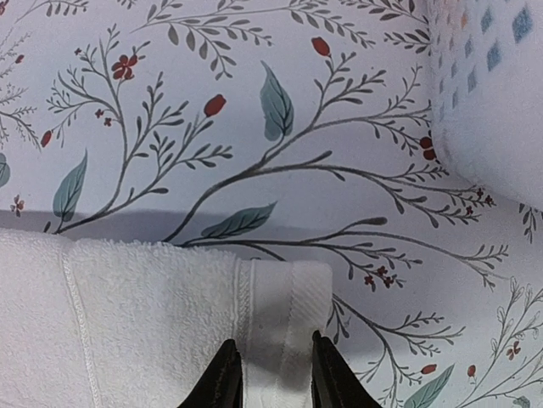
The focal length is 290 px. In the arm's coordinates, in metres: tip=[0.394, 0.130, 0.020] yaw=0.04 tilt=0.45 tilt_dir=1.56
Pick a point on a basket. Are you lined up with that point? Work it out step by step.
Basket: pixel (496, 99)
Going straight down, the gripper lands at: (276, 348)
Gap right in the picture: about 0.049 m
Gap up in the picture: about 0.073 m
Picture right, in the arm's axes = (cos(yaw), sin(yaw)) = (cos(0.04), sin(0.04)) = (0.999, 0.040)
Picture up, in the arm's axes = (-sin(yaw), cos(yaw)) = (-0.040, 0.999)
Move = gap right * picture right + gap up * picture up = 0.049 * (0.999, 0.040) + 0.073 * (-0.040, 0.999) = (0.046, 0.075) m
New position = tip + move = (0.394, 0.130) + (0.046, 0.075) = (0.440, 0.205) m
Distance to move = sqrt(0.046^2 + 0.075^2) = 0.088 m
Lined up (within 0.02 m)? 0.088 >= 0.02, so no
